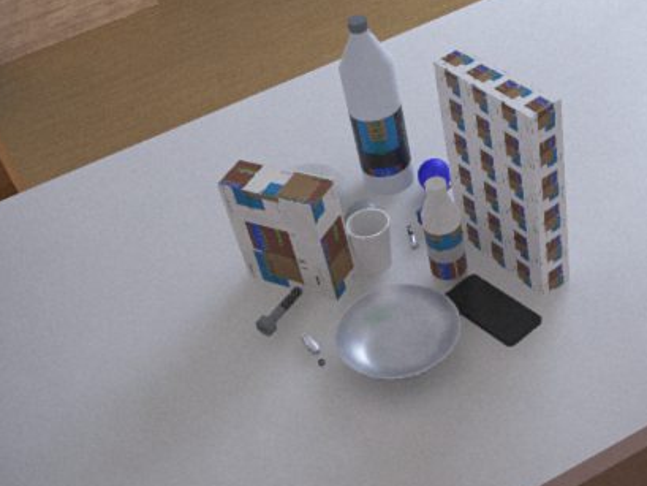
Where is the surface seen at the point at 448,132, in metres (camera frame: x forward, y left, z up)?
(1.400, -0.180, 0.160)

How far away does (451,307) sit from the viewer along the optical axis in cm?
138.3

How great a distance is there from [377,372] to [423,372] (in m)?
0.075

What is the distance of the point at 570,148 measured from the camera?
5.410 feet

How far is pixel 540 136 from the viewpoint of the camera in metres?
1.227

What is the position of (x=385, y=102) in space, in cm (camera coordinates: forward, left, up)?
(153.6, -9.8, 22.2)

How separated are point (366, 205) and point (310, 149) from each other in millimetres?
292

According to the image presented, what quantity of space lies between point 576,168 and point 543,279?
30.2 centimetres

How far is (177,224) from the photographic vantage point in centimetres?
171.4

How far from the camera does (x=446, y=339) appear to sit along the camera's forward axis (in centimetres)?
136.7

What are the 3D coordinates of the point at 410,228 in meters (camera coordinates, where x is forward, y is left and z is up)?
(1.566, -0.140, 0.023)

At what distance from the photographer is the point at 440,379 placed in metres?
1.337

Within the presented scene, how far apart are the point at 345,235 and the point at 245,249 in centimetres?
16.5

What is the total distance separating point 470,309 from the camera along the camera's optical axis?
1410 millimetres

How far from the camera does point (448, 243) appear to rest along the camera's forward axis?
4.611 feet

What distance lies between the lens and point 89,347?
1.530 meters
